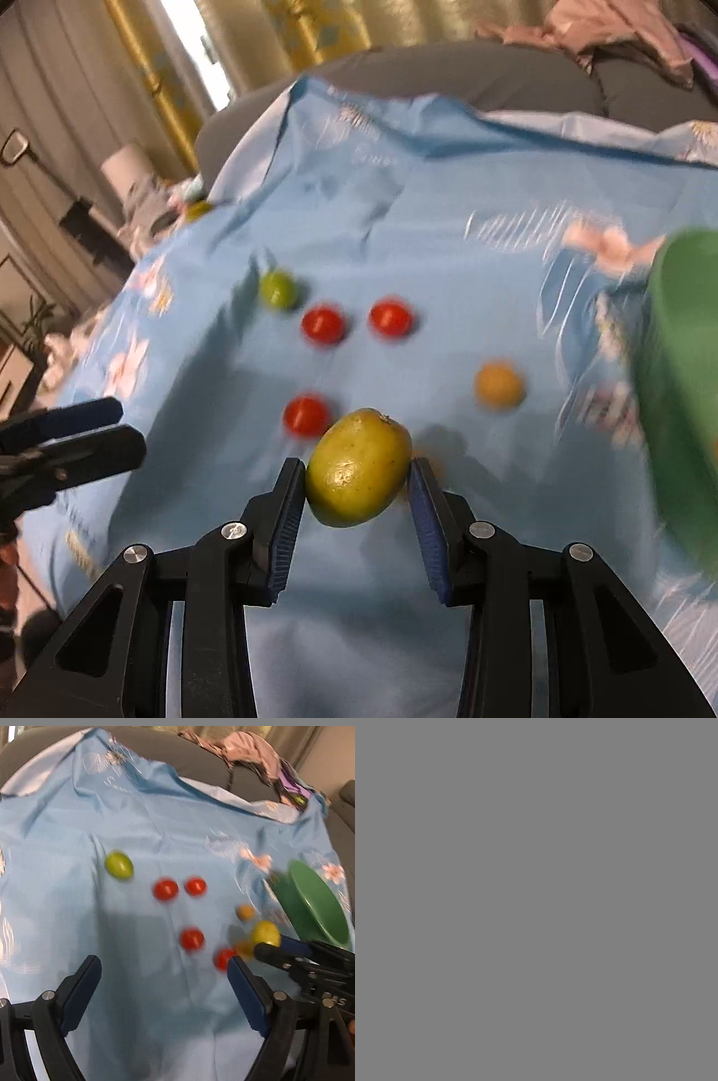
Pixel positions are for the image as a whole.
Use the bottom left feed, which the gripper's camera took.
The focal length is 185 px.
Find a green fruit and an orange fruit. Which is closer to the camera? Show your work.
Green fruit: at (119, 865), depth ~ 22.6 cm
Orange fruit: at (246, 912), depth ~ 25.6 cm
Comparison: 22.6 < 25.6
Answer: green fruit
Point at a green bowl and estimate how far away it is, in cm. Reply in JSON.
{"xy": [316, 898], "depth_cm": 33.3}
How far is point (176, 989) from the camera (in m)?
0.180
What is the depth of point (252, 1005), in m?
0.071
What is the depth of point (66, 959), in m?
0.159
